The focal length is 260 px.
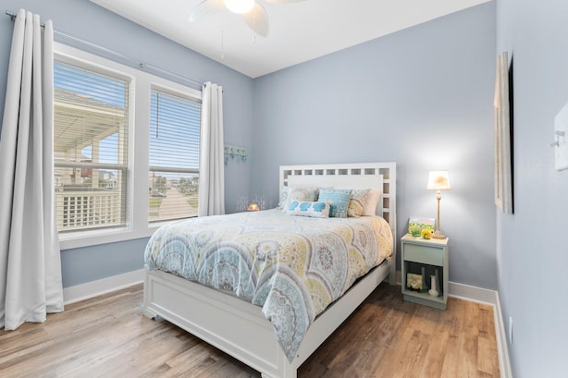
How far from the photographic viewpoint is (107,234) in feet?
9.13

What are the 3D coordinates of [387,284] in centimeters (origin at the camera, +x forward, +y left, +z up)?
(303, -117, -109)

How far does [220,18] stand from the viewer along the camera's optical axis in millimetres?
2893

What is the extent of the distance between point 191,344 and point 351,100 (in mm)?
3173

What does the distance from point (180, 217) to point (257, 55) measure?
98.3 inches

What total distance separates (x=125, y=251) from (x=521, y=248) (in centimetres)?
336

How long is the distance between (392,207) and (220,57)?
3.08 metres

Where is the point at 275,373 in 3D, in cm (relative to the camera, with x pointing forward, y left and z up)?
(146, 5, -102)

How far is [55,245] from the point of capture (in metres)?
2.36

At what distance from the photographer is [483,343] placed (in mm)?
1914

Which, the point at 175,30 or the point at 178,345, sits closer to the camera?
the point at 178,345

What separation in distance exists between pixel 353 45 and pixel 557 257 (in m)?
3.48

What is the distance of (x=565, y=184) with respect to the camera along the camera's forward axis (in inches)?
22.8

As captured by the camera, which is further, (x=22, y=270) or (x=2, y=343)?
(x=22, y=270)

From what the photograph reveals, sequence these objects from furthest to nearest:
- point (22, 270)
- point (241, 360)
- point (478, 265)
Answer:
point (478, 265), point (22, 270), point (241, 360)

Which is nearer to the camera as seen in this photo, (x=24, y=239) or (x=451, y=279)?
(x=24, y=239)

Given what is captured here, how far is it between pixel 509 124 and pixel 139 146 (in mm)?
3308

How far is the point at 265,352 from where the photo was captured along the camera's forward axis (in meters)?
1.51

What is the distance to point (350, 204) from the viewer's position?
2845 mm

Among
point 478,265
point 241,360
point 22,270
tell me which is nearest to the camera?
point 241,360

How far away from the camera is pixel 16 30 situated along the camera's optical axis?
213cm

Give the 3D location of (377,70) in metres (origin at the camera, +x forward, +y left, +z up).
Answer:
(3.27, -1.15, 1.45)

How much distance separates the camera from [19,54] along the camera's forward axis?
7.01 feet
